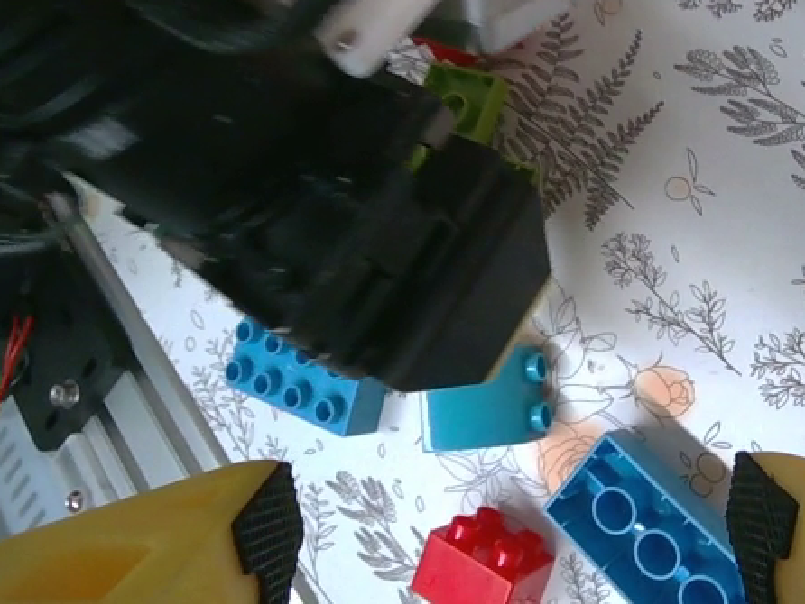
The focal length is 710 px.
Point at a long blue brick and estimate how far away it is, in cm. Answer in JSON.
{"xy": [654, 549], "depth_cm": 19.7}
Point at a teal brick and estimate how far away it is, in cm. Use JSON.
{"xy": [486, 410], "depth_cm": 22.1}
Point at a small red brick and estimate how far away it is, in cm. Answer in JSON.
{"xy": [486, 576], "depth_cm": 20.5}
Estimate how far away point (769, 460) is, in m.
0.085
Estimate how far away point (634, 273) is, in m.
0.233
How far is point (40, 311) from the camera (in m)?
0.358
